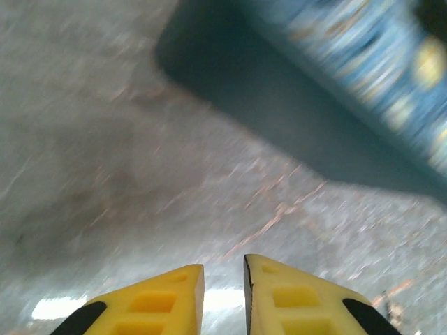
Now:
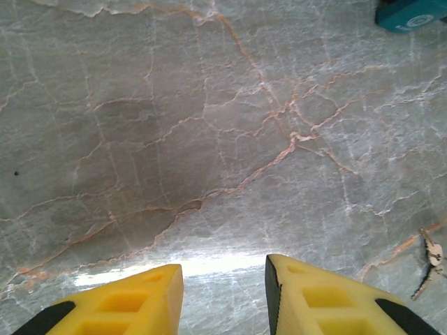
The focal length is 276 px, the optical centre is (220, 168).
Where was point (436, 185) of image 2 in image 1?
[398, 253]
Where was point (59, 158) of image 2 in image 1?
[66, 225]
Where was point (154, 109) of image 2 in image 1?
[159, 183]
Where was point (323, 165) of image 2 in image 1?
[303, 235]
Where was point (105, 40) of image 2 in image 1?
[122, 121]
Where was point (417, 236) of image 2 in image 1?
[380, 299]
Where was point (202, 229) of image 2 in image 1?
hidden
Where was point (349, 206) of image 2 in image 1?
[323, 272]
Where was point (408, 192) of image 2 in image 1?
[375, 259]
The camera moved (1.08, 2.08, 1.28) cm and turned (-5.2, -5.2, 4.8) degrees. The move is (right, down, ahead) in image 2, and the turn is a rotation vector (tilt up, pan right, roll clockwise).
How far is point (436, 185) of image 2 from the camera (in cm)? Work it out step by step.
In image 1: (398, 253)
Lens distortion: small
Corrected for the turn = (398, 253) rotated by (5.2, 5.2, -4.8) degrees = (437, 214)
Disparity in y = 214 - 185 = 29 px
Pixels from centre = 214 - 168 = 46 px
Depth = (focal length * move down - pixels from centre * move ahead) / disparity = (276 * 2.08 - 46 * 1.28) / 29 = (574.08 - 58.88) / 29 = 515.2 / 29 = 17.8 cm
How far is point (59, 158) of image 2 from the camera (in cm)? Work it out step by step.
In image 1: (66, 225)
Lens distortion: small
Corrected for the turn = (66, 225) rotated by (5.2, 5.2, -4.8) degrees = (103, 208)
Disparity in y = 208 - 158 = 50 px
Pixels from centre = 208 - 168 = 40 px
Depth = (focal length * move down - pixels from centre * move ahead) / disparity = (276 * 2.08 - 40 * 1.28) / 50 = (574.08 - 51.2) / 50 = 522.88 / 50 = 10.5 cm
